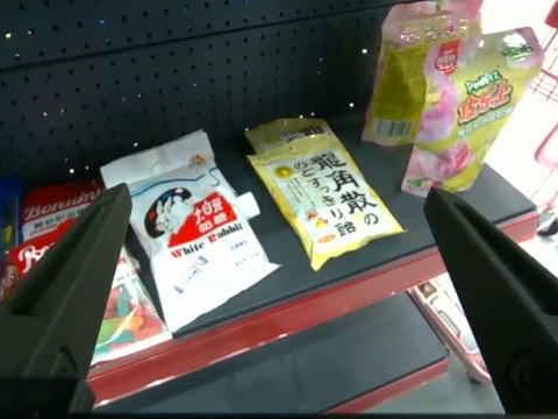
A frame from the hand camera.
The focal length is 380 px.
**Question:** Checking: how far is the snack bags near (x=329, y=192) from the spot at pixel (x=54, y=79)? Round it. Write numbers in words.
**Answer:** Thirty-five centimetres.

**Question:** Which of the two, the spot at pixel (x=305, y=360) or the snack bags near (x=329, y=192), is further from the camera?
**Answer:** The spot at pixel (x=305, y=360).

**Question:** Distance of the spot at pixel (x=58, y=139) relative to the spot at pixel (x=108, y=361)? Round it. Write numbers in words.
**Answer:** Twenty-nine centimetres.

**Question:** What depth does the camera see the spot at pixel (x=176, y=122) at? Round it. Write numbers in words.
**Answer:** Fifty-three centimetres.

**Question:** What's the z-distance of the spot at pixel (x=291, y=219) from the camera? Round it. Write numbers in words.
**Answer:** Forty-seven centimetres.

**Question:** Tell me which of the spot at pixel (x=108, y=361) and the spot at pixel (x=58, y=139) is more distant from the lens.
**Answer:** The spot at pixel (x=58, y=139).

